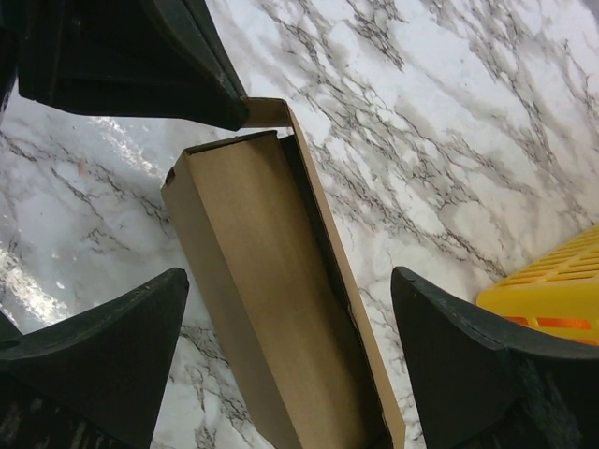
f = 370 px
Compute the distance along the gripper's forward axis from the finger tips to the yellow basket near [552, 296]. 44 millimeters
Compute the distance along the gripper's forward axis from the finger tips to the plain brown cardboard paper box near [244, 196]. 43 millimeters
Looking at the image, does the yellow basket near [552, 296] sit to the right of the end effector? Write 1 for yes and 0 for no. 1
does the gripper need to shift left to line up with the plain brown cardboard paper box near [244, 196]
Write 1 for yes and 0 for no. 1
